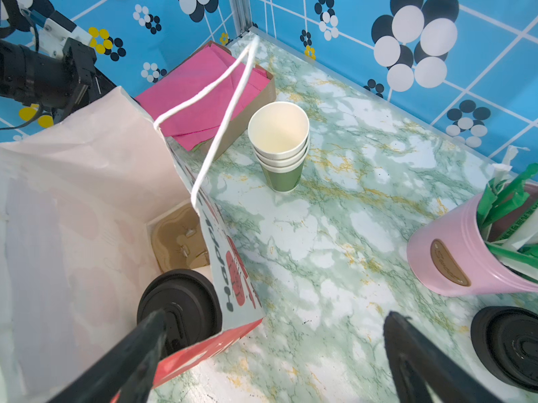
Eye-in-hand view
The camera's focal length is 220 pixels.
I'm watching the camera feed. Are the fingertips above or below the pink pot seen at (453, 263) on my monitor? below
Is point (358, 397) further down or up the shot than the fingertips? down
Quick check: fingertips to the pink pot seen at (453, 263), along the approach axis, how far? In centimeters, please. 14.7 cm
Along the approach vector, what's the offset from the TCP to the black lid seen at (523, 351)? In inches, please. 4.2 in
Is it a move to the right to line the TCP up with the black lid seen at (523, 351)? yes
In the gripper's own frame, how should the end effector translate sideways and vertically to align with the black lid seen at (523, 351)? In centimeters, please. 31.2 cm to the right and 19.5 cm down
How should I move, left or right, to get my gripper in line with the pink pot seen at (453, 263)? right
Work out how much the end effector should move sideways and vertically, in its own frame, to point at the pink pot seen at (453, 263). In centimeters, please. 22.0 cm to the right and 9.9 cm down
